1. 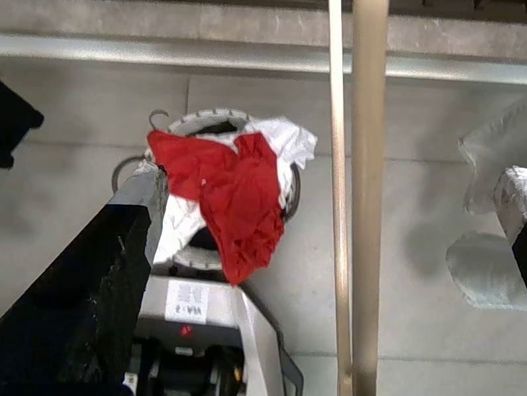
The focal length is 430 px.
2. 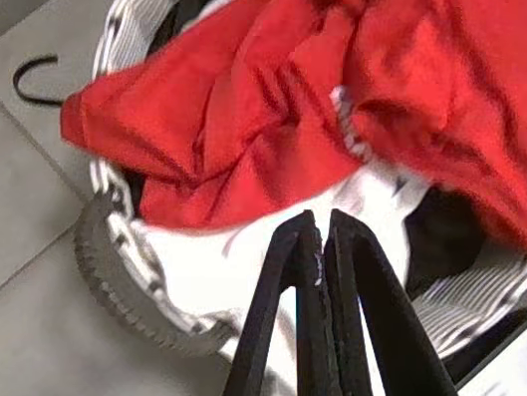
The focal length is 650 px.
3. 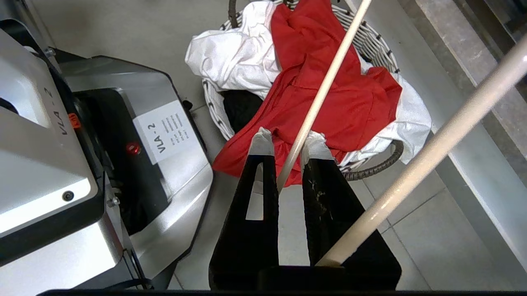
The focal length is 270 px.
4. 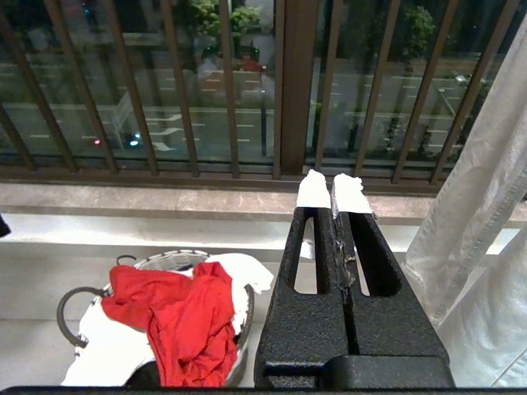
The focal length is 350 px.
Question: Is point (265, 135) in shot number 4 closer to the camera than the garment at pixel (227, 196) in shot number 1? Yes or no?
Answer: no

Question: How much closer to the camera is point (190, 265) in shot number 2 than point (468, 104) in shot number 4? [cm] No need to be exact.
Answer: 47 cm

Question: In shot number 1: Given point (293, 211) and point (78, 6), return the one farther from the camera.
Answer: point (78, 6)

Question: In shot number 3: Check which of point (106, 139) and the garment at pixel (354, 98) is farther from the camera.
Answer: point (106, 139)

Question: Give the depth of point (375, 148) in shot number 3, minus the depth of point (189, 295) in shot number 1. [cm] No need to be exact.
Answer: -63 cm

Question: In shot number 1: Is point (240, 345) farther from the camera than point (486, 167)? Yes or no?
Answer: yes

